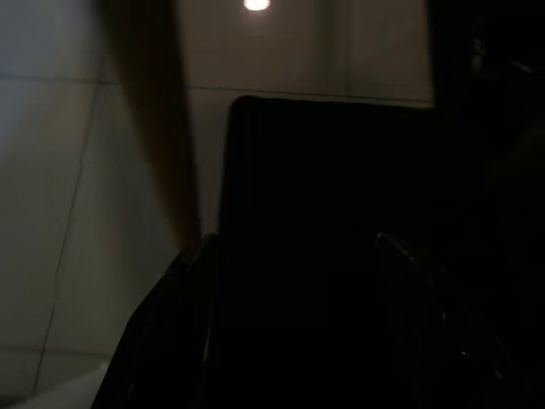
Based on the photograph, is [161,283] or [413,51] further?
[413,51]

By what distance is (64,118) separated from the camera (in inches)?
31.84

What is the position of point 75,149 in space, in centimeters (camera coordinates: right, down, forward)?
(-46.9, -13.3, 78.6)

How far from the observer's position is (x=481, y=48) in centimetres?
80.2

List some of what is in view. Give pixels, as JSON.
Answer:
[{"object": "black mat", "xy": [323, 213]}]

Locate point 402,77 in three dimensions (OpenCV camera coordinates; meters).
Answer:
(0.307, -0.315, 0.834)

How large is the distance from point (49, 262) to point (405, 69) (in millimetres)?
925

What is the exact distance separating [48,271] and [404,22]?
1.029m

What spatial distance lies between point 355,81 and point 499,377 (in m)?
0.855

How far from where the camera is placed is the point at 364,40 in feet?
2.849

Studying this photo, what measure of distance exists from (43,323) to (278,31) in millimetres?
855

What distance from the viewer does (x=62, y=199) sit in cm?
75.1

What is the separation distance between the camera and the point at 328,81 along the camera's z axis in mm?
834

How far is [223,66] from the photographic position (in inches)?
33.38

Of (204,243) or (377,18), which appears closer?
(204,243)

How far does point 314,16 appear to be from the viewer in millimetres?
893

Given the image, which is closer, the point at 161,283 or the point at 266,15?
the point at 161,283

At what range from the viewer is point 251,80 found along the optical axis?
83.5cm
